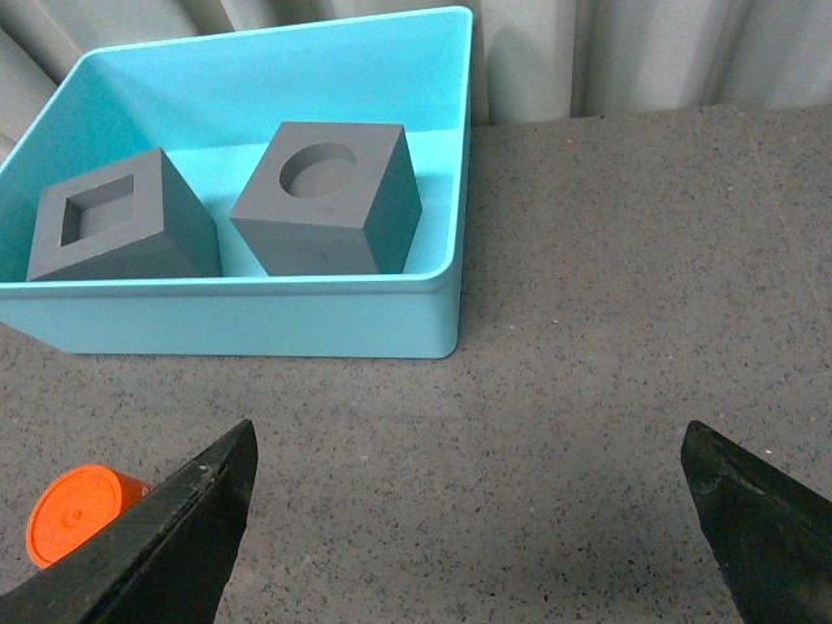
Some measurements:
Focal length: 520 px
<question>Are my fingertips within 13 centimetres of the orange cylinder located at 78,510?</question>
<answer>no</answer>
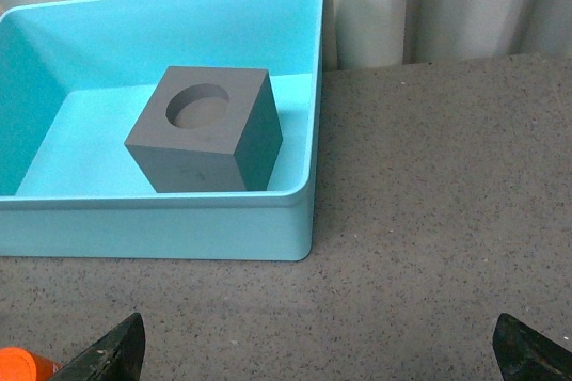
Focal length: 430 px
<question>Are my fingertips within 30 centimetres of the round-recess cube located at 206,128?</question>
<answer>yes</answer>
